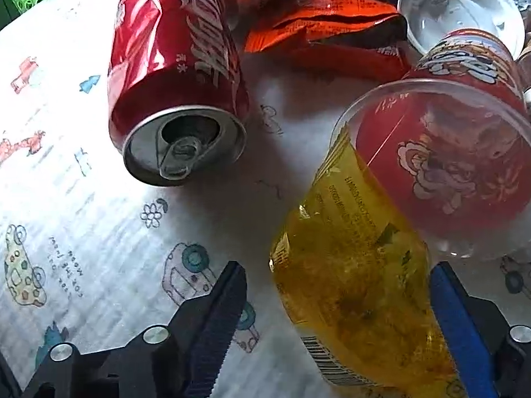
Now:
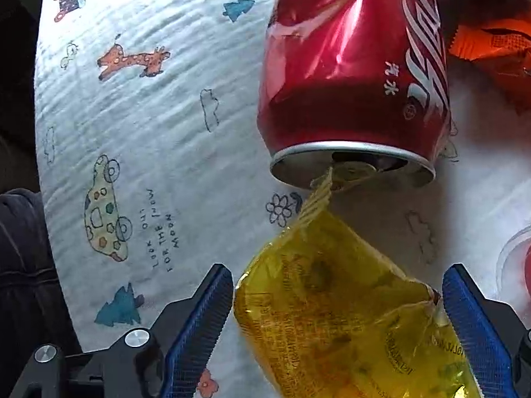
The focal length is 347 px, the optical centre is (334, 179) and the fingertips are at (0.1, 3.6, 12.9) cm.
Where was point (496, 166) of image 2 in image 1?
[320, 126]
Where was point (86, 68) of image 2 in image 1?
out of view
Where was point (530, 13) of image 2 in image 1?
[310, 3]
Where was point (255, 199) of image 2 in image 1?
[131, 214]
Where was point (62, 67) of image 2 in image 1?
out of view
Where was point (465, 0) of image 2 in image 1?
[254, 15]
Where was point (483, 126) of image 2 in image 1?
[300, 103]
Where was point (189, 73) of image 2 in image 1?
[62, 141]
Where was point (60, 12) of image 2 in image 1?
out of view
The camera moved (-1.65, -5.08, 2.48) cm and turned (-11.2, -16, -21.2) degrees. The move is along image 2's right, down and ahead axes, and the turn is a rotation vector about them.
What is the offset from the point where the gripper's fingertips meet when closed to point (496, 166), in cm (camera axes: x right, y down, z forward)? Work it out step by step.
In image 1: (320, 126)
Lens distortion: noticeable, but triangulation still works here
With the camera's turn undone = (320, 126) rotated by (11.2, 16, 21.2) degrees = (454, 68)
Disparity in y = 68 − 166 = -98 px
Pixels from centre = 68 − 179 = -111 px
Depth = (focal length × move down − pixels from centre × move ahead) / disparity = (347 × (-5.08) − (-111) × 2.48) / (-98) = (-1762.76 − (-275.28)) / (-98) = -1487.48 / (-98) = 15.2 cm
Right of the camera ≈ 7.8 cm
Down from the camera ≈ -0.7 cm
Offset = (right, down, depth) − fingertips = (7.8, -0.7, 15.2) − (0.1, 3.6, 12.9) = (7.7, -4.3, 2.3) cm
Between the fingers? no
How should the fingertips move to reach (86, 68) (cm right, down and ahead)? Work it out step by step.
In image 1: out of view, so can't triangulate
Estimated depth ≈ 15.6 cm
Right of the camera ≈ -14.4 cm
Down from the camera ≈ -6.5 cm
Offset = (right, down, depth) − fingertips = (-14.4, -6.5, 15.6) − (0.1, 3.6, 12.9) = (-14.5, -10.1, 2.7) cm
Between the fingers? no
